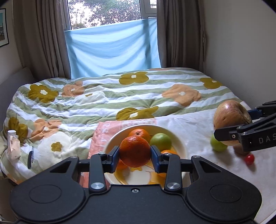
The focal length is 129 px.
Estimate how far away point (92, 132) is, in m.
0.655
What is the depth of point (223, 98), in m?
0.748
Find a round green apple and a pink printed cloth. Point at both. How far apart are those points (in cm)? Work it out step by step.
Round green apple: pixel (160, 141), depth ≈ 28.6 cm
Pink printed cloth: pixel (107, 130), depth ≈ 38.5 cm
Difference in the image plane ≈ 14.3 cm
Depth difference = 38.5 - 28.6 = 9.9 cm
Straight-line distance = √(difference in the image plane² + depth difference²) = √(14.3² + 9.9²) = 17.4 cm
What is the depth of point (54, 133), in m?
0.654
